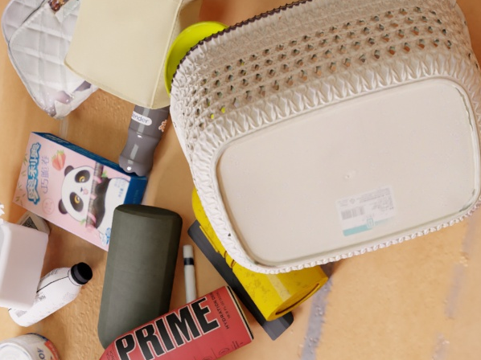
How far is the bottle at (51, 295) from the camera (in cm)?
84.9
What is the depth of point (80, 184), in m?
0.806
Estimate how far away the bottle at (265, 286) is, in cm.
70.1
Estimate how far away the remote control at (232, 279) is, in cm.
74.1
